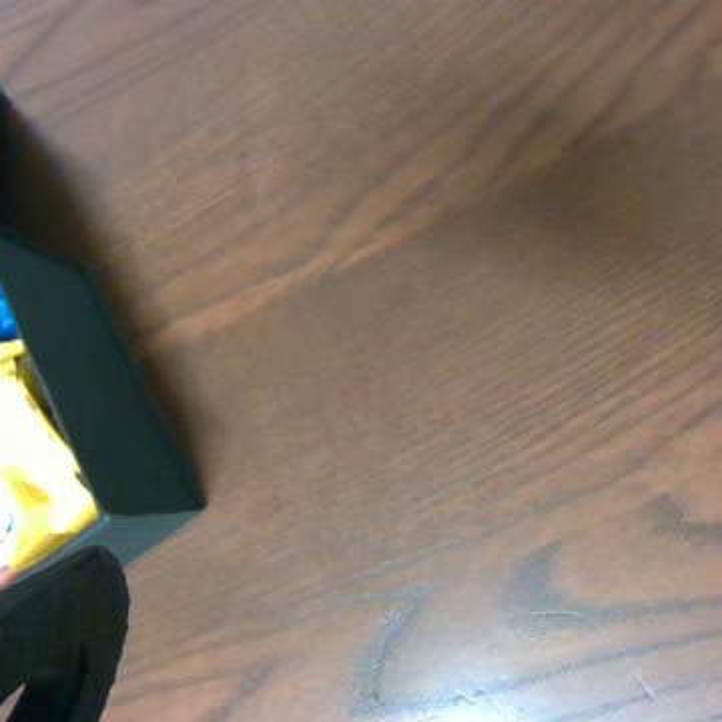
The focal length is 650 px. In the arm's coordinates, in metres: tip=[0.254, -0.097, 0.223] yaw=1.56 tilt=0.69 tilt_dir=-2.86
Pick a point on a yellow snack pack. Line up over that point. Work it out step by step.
Yellow snack pack: pixel (21, 460)
Going straight down, the gripper lands at: (541, 534)
Gap right in the image ≈ -0.238 m
Gap up in the image ≈ 0.034 m
Image right, in the arm's axes = (cos(yaw), sin(yaw)) = (cos(1.56), sin(1.56)) = (0.011, 1.000)
Image up, in the arm's axes = (-sin(yaw), cos(yaw)) = (-1.000, 0.011)
Move = gap right · image right + gap up · image up = -0.238 · (0.011, 1.000) + 0.034 · (-1.000, 0.011) = (-0.037, -0.238) m
Goal = tip + move = (0.254, -0.097) + (-0.037, -0.238) = (0.217, -0.335) m
Distance to move = √((-0.037)² + (-0.238)²) = 0.241 m
Lined up before moving (within 0.02 m)? 0.241 ≥ 0.02, so no
